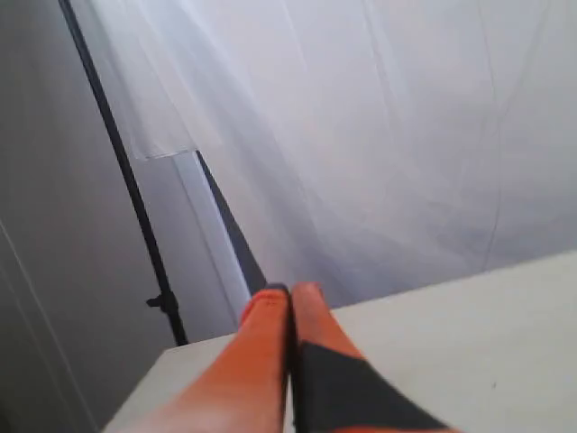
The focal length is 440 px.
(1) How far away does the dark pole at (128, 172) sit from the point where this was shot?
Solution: 86.1 cm.
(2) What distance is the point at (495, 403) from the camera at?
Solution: 43.1 cm.
